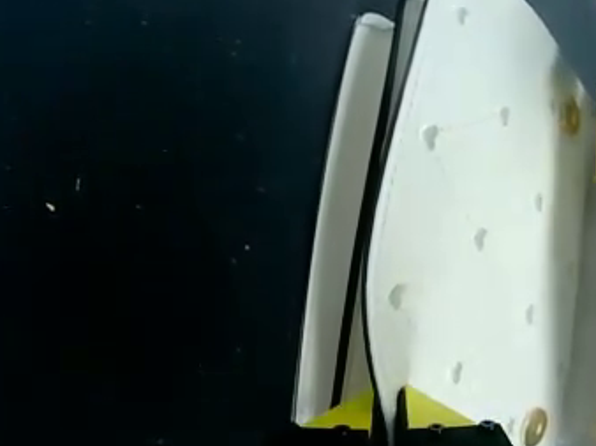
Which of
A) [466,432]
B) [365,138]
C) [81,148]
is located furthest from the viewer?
[365,138]

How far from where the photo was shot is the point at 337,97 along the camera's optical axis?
0.447 feet

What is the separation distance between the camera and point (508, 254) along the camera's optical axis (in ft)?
0.43

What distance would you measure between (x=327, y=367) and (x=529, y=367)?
0.10 meters

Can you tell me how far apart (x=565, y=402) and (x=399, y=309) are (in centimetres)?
13.4

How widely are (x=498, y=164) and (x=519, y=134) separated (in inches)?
0.88

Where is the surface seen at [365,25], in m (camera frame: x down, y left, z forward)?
(-0.088, -0.025, 0.147)

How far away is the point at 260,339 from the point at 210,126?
6.7 cm

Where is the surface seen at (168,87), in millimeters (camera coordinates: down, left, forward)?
(-42, 43, 109)

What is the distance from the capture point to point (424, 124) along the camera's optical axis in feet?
0.39

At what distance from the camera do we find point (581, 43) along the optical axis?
11.48 inches

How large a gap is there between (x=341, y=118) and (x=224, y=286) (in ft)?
0.24

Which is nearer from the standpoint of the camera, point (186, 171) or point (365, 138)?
point (186, 171)

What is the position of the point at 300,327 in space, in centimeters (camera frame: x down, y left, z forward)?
(3.3, 0.0, 11.7)

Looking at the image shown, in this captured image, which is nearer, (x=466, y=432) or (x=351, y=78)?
(x=466, y=432)

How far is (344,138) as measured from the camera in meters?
0.13

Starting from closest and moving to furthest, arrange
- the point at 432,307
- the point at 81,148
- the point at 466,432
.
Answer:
the point at 466,432 → the point at 81,148 → the point at 432,307

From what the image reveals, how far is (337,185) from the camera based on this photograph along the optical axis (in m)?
0.13

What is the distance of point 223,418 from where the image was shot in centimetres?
10.1

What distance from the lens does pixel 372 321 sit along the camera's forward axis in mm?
104

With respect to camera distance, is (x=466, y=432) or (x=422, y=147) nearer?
(x=466, y=432)

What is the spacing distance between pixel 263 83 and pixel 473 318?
0.11m

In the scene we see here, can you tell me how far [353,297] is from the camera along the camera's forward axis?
0.412ft
